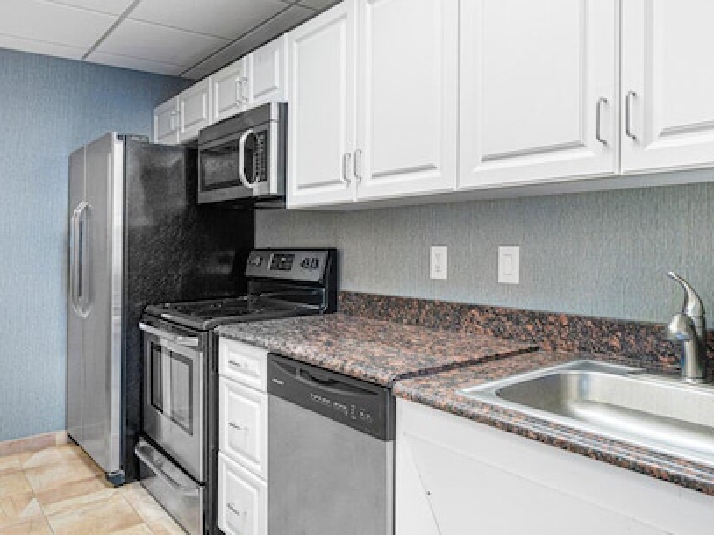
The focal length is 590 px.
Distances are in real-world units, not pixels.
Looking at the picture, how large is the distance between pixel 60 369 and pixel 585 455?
317 centimetres

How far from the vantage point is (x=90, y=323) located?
9.91ft

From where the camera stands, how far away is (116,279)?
9.06 ft

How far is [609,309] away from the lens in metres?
1.75

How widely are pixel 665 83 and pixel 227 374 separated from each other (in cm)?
167

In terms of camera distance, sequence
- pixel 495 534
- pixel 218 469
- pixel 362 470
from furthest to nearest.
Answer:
pixel 218 469 → pixel 362 470 → pixel 495 534

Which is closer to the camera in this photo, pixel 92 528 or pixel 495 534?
pixel 495 534

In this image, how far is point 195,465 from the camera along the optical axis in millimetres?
2324

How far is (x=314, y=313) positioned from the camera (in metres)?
2.67

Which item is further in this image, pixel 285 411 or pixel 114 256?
pixel 114 256

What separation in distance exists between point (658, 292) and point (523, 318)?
1.40 feet

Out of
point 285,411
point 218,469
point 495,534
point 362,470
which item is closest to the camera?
point 495,534

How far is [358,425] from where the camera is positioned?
1.56 metres

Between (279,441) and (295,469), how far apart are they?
0.37ft

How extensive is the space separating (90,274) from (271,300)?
964 mm

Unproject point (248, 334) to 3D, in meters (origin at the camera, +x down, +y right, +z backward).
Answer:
(0.24, -0.39, -2.09)

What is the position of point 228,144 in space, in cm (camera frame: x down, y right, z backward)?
(-55, -58, -259)

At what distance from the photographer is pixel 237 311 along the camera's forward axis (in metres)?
2.60

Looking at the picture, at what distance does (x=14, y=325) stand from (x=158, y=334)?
1246 mm

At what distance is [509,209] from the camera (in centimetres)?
201

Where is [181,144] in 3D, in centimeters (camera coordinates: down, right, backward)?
(-69, -98, -323)

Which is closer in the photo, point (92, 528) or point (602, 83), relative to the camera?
point (602, 83)

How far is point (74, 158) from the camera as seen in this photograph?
326 centimetres
